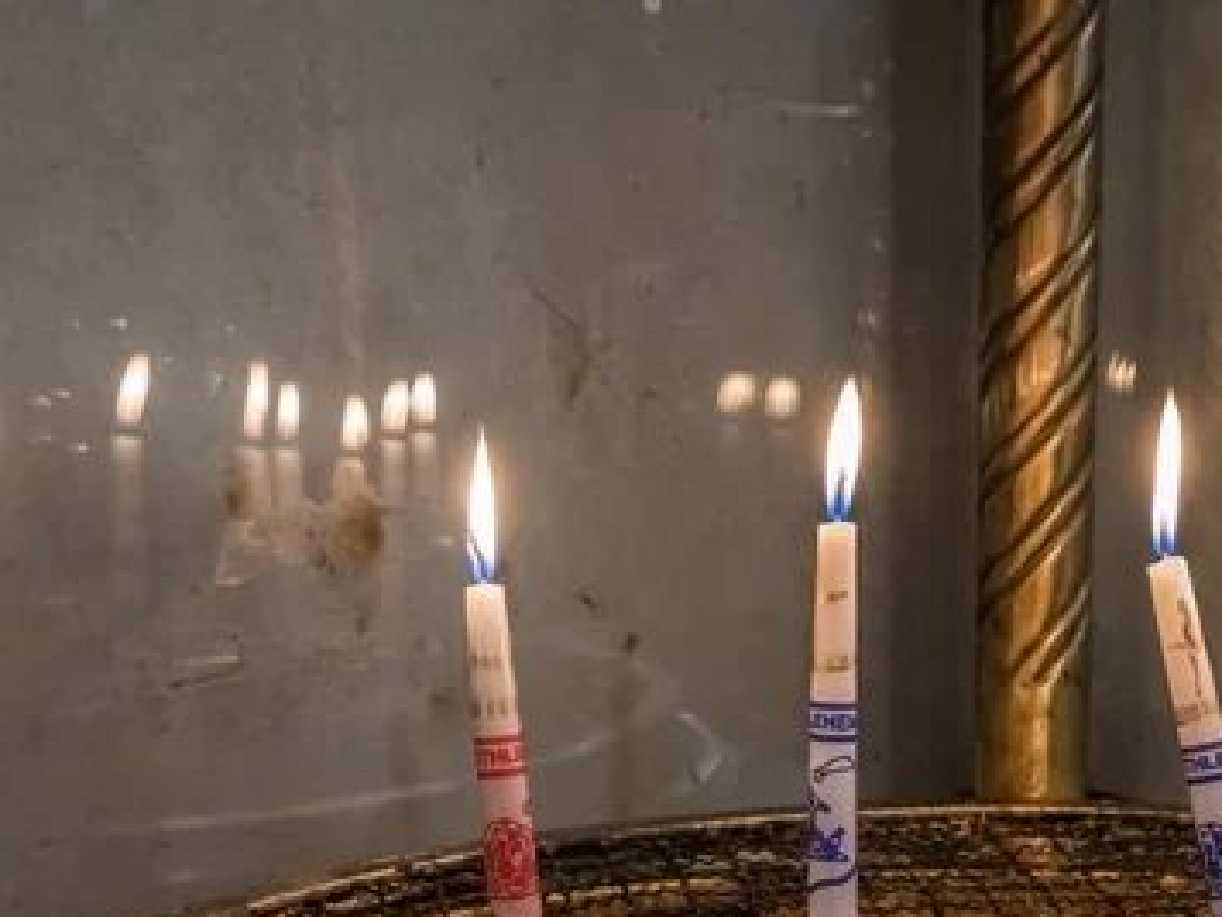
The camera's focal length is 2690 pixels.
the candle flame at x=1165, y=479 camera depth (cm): 71.7
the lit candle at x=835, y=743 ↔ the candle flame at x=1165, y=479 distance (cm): 11.6
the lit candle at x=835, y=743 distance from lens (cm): 68.4
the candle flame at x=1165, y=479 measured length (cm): 4.3
